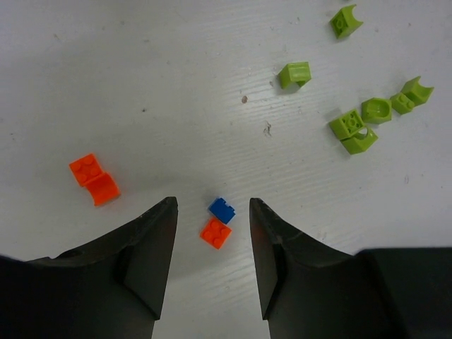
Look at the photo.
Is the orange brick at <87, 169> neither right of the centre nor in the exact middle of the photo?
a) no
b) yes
b
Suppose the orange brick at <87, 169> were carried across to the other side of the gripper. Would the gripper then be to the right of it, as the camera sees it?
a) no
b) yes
a
